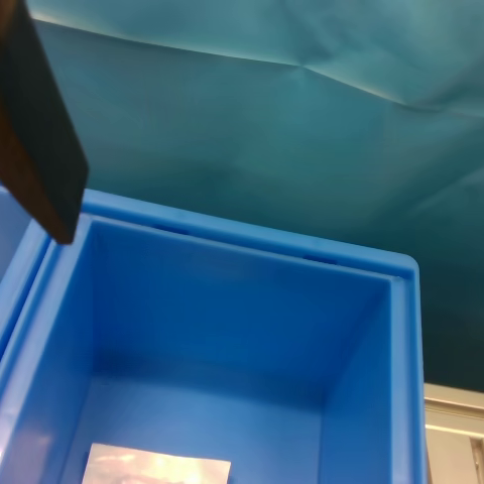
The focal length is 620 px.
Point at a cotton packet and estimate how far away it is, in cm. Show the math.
Position in the image: (153, 465)
Edges: (87, 463), (230, 463)
Apparent size = 230 - 87 = 143 px
Physical size ≈ 7.4 cm
Distance = focal length * physical size / apparent size = 620 * 7.4 / 143 = 32.1 cm
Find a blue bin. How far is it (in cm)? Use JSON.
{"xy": [371, 333], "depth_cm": 28.8}
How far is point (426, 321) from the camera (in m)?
0.546
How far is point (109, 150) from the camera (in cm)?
44.1
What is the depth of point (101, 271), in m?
0.290
